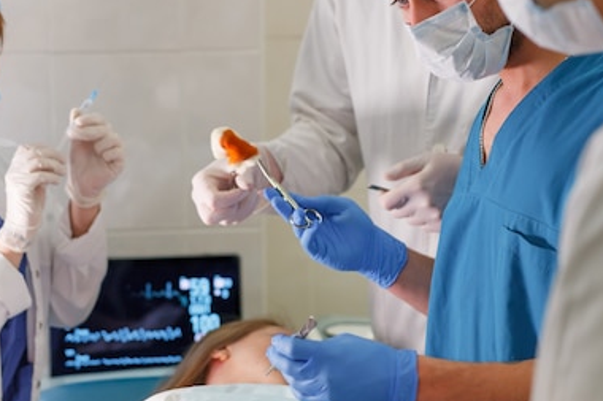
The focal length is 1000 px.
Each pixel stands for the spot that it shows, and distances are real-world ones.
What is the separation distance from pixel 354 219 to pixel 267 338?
2.10 ft

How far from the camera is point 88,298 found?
8.78 feet

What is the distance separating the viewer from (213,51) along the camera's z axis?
9.59ft

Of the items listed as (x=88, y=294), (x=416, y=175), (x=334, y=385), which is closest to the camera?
(x=334, y=385)

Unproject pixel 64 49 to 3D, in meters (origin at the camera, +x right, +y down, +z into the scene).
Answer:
(-0.68, -0.43, 2.87)

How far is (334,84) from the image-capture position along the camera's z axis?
2667 millimetres

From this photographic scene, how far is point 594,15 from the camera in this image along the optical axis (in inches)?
42.2

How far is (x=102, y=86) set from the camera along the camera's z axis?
2.90m

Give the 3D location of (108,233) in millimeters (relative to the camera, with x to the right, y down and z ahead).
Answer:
(-574, 99, 2979)

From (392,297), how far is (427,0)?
99cm

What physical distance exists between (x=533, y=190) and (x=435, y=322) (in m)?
0.38

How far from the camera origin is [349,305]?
11.1 ft

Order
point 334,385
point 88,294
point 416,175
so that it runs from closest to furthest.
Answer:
point 334,385 → point 416,175 → point 88,294

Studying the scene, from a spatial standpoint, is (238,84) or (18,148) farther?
(238,84)

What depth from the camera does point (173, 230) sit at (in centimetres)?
301

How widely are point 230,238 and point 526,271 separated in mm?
1557

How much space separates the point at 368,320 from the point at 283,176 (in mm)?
832

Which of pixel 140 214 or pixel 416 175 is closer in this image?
pixel 416 175

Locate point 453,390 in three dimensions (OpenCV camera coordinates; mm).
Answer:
(240, 302, 1610)

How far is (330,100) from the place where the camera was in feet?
8.73

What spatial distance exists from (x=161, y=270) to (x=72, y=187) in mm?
494

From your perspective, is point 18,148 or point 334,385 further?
point 18,148

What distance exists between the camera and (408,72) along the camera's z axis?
2.45 meters
